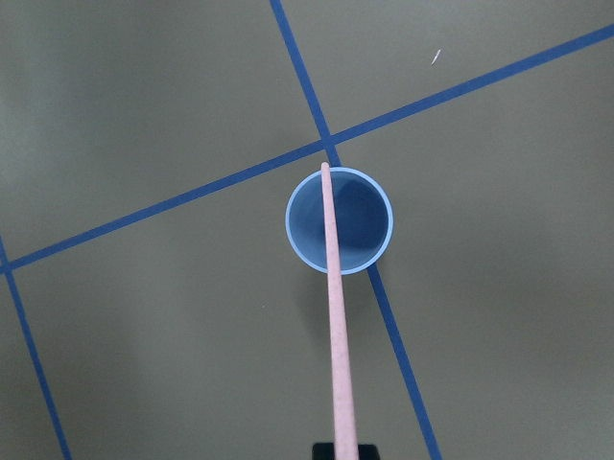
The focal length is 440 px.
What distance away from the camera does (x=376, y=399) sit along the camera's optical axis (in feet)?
1.410

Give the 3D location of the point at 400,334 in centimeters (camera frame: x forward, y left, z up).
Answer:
(42.3, -8.8, -10.2)

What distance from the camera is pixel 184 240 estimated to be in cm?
46.4

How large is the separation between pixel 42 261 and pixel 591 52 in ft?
1.931

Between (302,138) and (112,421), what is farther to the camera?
(112,421)

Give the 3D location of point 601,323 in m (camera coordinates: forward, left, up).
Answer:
(0.387, -0.256, -0.083)

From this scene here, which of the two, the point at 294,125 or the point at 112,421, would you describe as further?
the point at 112,421

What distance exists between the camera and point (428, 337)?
418 millimetres

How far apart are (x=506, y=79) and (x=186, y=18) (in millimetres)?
317

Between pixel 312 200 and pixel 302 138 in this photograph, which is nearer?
pixel 312 200

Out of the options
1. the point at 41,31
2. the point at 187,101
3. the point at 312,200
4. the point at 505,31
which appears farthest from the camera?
the point at 41,31

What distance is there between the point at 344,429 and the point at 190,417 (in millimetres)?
397

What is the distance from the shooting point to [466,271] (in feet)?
1.339

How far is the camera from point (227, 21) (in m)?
0.445

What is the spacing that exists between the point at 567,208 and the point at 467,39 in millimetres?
174

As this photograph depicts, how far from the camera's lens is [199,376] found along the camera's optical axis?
0.467 metres

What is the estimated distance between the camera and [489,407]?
0.409 m

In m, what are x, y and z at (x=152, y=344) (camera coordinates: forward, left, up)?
(0.477, 0.168, -0.125)

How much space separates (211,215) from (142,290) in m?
0.115

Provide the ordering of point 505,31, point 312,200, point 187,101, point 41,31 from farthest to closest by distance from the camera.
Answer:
point 41,31
point 187,101
point 505,31
point 312,200

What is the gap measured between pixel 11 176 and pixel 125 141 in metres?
0.150

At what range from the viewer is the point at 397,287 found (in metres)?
0.422

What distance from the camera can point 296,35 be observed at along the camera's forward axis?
0.431 metres
